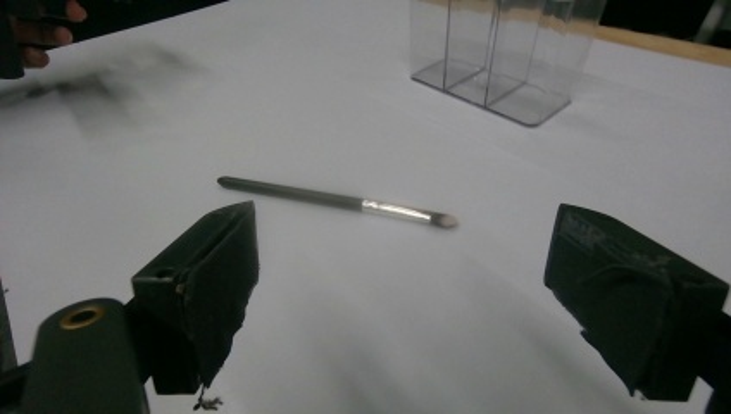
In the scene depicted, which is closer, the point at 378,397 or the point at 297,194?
the point at 378,397

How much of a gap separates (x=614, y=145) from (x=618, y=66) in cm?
12.5

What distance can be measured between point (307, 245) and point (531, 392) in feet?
0.412

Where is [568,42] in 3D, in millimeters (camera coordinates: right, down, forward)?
(130, -106, 237)

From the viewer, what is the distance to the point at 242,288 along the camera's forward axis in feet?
0.285

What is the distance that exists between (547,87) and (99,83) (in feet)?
1.392

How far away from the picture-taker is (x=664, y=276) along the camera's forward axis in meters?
0.063

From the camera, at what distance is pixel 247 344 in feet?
0.554

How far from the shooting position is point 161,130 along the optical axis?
0.310 m

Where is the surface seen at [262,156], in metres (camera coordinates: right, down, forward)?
(-0.073, -0.038, 0.271)

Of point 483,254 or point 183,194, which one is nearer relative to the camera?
point 483,254

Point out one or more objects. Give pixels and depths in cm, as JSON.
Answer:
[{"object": "brush", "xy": [337, 200], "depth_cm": 22.9}, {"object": "organiser", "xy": [504, 52], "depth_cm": 25.2}]

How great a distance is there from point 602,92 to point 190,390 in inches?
13.32

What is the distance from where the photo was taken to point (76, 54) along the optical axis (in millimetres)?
452

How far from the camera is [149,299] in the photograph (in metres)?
0.065

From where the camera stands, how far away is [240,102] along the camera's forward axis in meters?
0.332

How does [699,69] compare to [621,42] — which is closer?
[699,69]

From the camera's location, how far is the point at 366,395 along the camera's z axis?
14.9cm
